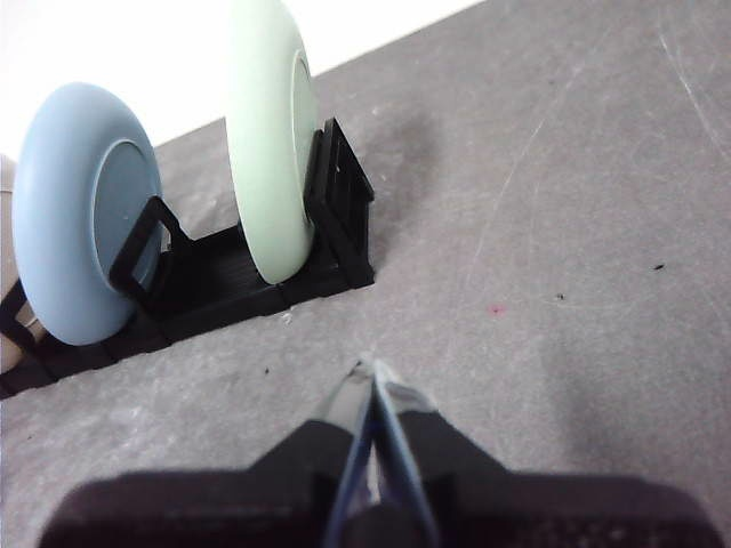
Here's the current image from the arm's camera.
Depth reading at the spot at (137, 148)?
16.3 inches
Seen from the camera, which is farther off, the spot at (142, 244) or the spot at (385, 48)?
the spot at (385, 48)
For my depth test, please say which of the spot at (530, 387) and the spot at (570, 248) is the farther object.
the spot at (570, 248)
